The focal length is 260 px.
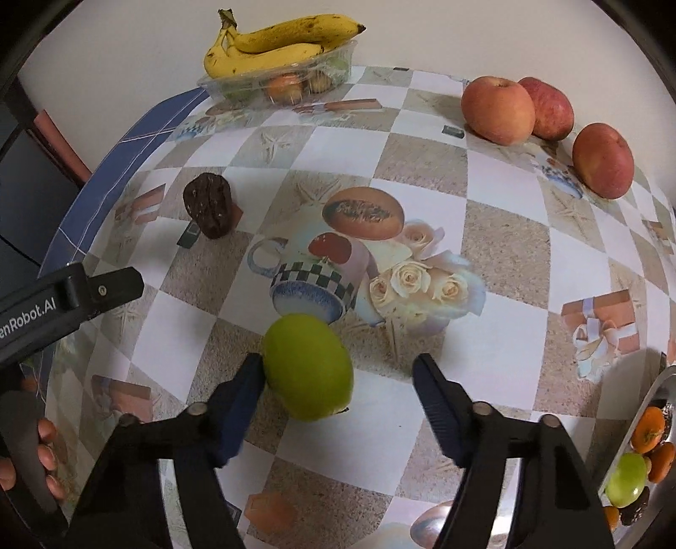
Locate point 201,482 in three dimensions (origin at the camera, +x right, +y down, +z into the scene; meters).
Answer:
(-0.033, 0.048, 0.044)

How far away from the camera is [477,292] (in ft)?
0.44

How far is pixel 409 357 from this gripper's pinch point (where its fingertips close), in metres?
0.04

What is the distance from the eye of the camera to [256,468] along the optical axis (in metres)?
0.12

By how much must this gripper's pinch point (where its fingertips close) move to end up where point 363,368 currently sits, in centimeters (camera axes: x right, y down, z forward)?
(1.3, 0.4, 0.2)

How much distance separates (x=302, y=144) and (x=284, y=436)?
0.22 metres

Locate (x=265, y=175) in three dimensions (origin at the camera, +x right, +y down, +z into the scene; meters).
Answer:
(-0.058, -0.093, 0.191)

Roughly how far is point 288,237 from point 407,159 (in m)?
0.11

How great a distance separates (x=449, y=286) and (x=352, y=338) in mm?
62

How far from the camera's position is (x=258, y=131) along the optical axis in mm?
221

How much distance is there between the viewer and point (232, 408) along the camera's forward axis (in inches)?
2.95

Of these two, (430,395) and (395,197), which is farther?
(395,197)

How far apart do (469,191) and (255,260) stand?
0.508 feet

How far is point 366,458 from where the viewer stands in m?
0.11

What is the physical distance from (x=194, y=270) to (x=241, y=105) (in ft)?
0.82

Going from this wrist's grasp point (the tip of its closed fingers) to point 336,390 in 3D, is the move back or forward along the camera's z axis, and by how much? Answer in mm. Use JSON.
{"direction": "back", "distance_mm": 28}

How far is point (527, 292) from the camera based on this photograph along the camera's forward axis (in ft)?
0.42

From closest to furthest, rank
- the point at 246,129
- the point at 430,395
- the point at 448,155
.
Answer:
the point at 430,395 → the point at 448,155 → the point at 246,129

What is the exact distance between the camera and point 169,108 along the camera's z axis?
1.124ft

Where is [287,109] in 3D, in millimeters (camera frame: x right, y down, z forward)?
(-54, -202, 233)

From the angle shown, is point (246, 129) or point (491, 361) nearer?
point (491, 361)

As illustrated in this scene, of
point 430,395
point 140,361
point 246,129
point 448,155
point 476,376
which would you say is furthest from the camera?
point 246,129

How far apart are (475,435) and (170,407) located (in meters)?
0.17

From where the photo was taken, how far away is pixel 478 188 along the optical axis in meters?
0.16

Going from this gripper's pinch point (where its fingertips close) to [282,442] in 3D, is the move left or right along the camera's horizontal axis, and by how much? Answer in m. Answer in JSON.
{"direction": "left", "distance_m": 0.030}

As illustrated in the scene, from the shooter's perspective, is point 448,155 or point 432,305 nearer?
point 432,305

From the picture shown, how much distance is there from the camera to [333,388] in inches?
3.96
